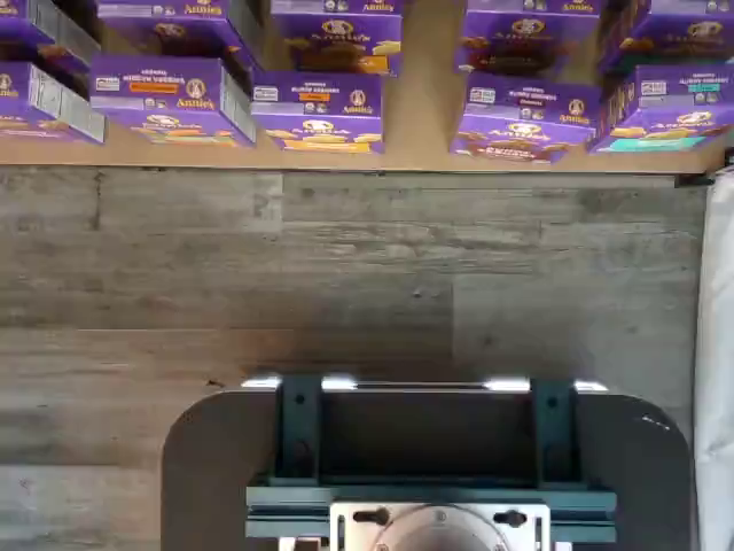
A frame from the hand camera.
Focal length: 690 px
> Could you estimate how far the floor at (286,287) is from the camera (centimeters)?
98.2cm
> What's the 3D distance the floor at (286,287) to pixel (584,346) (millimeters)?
427mm
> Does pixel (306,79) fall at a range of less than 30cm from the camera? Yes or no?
no
